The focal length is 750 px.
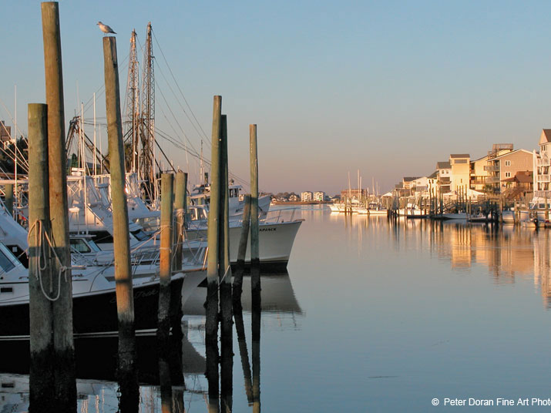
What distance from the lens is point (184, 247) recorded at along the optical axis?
34863 mm

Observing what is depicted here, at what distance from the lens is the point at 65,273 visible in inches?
508

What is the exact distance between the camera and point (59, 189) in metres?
13.1

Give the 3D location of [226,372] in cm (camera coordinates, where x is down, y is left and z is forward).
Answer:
(407, 119, 1834)

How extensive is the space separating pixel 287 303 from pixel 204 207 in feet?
47.0

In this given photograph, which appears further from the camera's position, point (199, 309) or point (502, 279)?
point (502, 279)

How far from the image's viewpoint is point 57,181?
1304 centimetres

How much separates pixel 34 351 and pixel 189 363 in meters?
6.73

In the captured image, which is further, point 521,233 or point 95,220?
point 521,233

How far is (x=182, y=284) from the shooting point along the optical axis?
71.7 ft

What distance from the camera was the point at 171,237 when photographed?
19375 mm

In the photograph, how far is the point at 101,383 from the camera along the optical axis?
17281mm

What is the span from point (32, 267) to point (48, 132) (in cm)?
236

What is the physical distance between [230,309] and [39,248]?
939cm

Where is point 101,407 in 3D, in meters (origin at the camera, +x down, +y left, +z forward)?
(4.11, 3.56, 15.31)

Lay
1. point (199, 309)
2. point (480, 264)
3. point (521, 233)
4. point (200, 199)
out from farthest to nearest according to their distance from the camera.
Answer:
point (521, 233) > point (200, 199) > point (480, 264) > point (199, 309)

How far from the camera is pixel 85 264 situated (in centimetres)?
2366

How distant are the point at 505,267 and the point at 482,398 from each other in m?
28.5

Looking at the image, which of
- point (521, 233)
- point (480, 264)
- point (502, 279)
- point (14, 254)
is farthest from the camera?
point (521, 233)

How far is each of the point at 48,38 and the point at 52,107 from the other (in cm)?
117

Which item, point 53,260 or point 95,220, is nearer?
point 53,260

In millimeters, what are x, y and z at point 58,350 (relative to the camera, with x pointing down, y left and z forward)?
(2461, 3688, 12785)

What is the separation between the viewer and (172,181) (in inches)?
797
